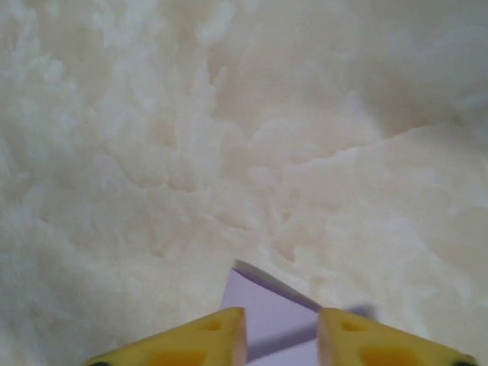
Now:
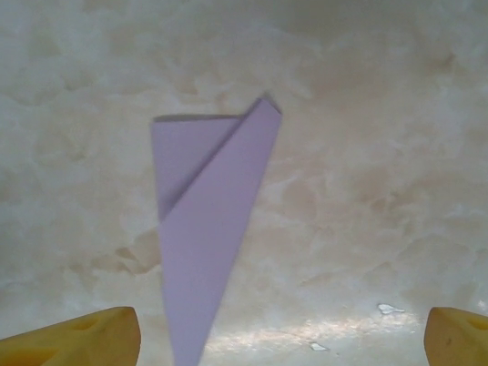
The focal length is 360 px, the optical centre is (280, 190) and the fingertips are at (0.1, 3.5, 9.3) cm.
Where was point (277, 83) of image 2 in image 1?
[391, 302]
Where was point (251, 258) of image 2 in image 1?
out of view
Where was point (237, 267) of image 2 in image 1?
out of view
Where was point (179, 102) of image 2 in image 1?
[271, 260]
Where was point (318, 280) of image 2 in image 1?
out of view
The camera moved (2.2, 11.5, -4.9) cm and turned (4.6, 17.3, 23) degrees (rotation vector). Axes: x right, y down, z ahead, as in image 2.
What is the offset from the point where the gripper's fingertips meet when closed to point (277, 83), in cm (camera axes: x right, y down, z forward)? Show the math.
In image 1: (391, 302)
Lens distortion: small
Without the rotation = (391, 302) rotated by (-4.6, -17.3, -23) degrees = (322, 296)
Disparity in y = 296 − 83 = 213 px
Pixels from centre = 296 − 190 = 106 px
Depth = (focal length × move down − pixels from centre × move ahead) ÷ disparity = (360 × 11.5 − 106 × (-4.9)) ÷ 213 = (4140 − (-519.4)) ÷ 213 = 4659.4 ÷ 213 = 21.9 cm
Right of the camera = (x − centre x) × depth ÷ focal length = (277 − 280) × 21.9 ÷ 360 = -0.2 cm
Down from the camera = (y − centre y) × depth ÷ focal length = (83 − 190) × 21.9 ÷ 360 = -6.5 cm
From the fingertips = (right, down, depth) − fingertips = (-0.2, -6.5, 21.9) − (0.1, 3.5, 9.3) = (-0.3, -10.0, 12.6) cm
Would the fingertips close on that exact spot? no
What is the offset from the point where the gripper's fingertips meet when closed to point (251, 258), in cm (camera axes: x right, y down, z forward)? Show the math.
In image 1: out of view, so can't triangulate
Depth by eye ≈ 23.2 cm
Right of the camera = (x − centre x) × depth ÷ focal length = (251 − 280) × 23.2 ÷ 360 = -1.9 cm
Down from the camera = (y − centre y) × depth ÷ focal length = (258 − 190) × 23.2 ÷ 360 = 4.4 cm
From the fingertips = (right, down, depth) − fingertips = (-1.9, 4.4, 23.2) − (0.1, 3.5, 9.3) = (-2.0, 0.9, 13.9) cm
Would the fingertips close on that exact spot? no
